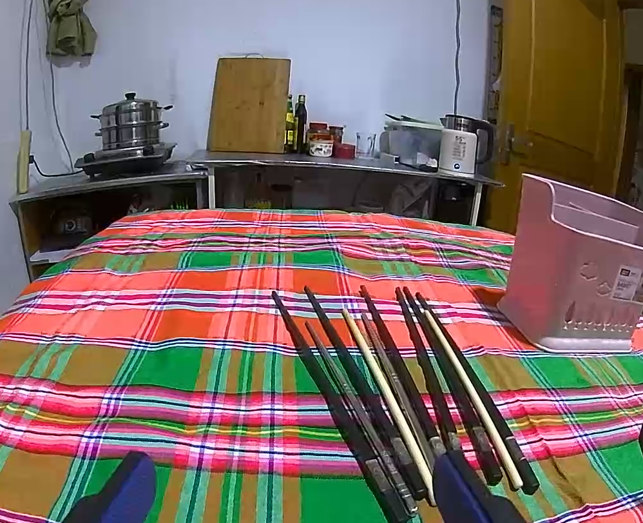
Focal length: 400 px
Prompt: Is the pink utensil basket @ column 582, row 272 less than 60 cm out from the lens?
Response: yes

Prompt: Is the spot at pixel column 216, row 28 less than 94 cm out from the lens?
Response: no

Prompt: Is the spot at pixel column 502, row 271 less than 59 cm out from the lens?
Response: yes

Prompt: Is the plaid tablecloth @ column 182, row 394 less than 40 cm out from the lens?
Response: yes

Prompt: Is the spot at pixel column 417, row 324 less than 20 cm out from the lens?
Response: no

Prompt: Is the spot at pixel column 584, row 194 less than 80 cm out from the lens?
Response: yes

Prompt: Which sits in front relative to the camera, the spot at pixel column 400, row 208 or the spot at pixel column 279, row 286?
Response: spot at pixel column 279, row 286

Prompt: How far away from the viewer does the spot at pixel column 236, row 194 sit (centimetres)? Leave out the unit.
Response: 158.7

